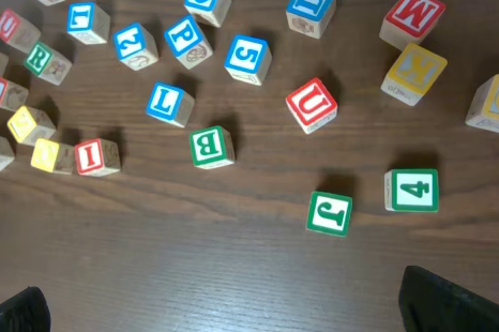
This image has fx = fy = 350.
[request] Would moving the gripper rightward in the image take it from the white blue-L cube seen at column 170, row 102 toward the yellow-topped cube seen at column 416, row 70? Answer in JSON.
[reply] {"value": "yes"}
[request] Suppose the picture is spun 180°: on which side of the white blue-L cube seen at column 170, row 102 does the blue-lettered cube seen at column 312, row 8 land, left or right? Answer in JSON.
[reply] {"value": "left"}
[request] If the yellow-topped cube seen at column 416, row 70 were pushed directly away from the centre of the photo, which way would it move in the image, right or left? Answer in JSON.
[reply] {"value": "right"}
